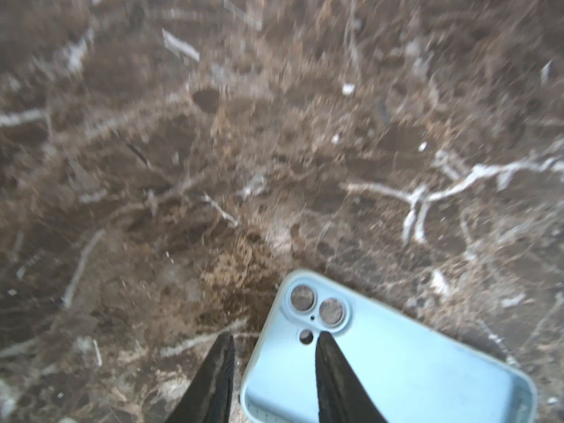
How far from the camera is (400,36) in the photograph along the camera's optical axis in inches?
6.07

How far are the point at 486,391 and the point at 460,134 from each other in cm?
14.1

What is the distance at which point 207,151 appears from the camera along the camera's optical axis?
0.14 m

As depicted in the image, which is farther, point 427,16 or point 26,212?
point 427,16

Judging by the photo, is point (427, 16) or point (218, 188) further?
point (427, 16)

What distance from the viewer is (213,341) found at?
12.7 cm

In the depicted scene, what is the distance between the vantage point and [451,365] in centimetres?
13.8

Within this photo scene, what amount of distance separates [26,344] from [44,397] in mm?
27

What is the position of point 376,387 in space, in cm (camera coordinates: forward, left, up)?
(13.2, -5.2, -9.1)

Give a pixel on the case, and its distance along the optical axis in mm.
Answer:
[389,362], 134 mm

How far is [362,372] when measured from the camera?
0.434 feet

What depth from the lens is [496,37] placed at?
0.529 feet

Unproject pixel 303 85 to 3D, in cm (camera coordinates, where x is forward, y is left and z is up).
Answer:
(14.5, -1.3, 7.1)

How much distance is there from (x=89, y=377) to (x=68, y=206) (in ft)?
0.28

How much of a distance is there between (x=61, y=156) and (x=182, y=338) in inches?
4.52

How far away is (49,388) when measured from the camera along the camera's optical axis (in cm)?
11.7

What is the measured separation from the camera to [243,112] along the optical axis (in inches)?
5.50
